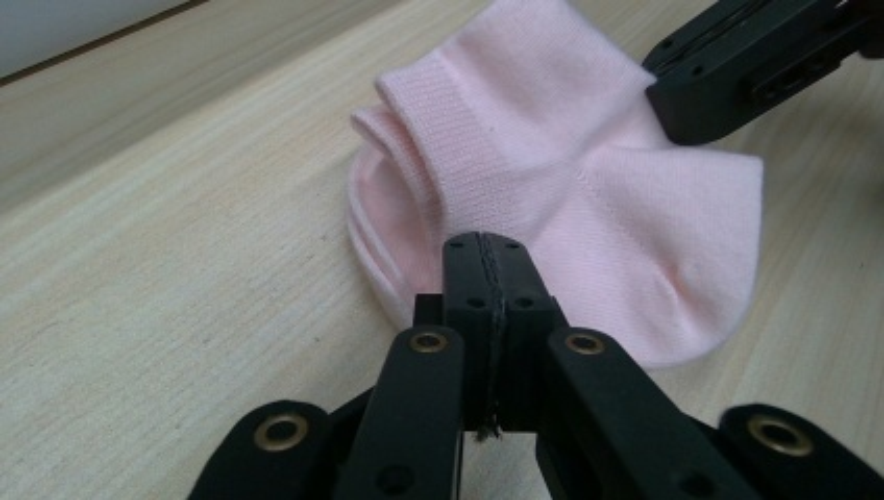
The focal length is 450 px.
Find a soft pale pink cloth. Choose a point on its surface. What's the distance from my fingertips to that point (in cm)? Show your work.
Where the fingertips would meet: pixel (480, 280), depth ≈ 11.4 cm
Soft pale pink cloth: pixel (518, 151), depth ≈ 10.0 cm
Ahead = object depth − fingertip depth = 10.0 − 11.4 = -1.4 cm
Right of the fingertips ≈ 0.7 cm
Down from the fingertips ≈ -2.9 cm
Straight-line distance = √(ahead² + right² + down²) = √((-1.4)² + 0.7² + (-2.9)²) = 3.3 cm
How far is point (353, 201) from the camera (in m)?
0.122
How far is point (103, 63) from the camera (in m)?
0.143
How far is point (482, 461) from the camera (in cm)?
10.4
